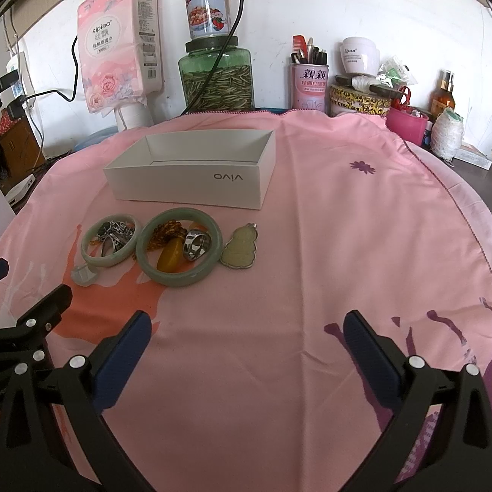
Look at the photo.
Operator: What's the z-distance of the amber oval stone from the camera (m)?
Robot: 0.17
Operator: Determine whether the gourd-shaped pale pendant is wider than 0.01 m. (Y/N)
Robot: Y
Operator: Which of the pink pen holder and the pink cloth is the camera farther from?
Robot: pink pen holder
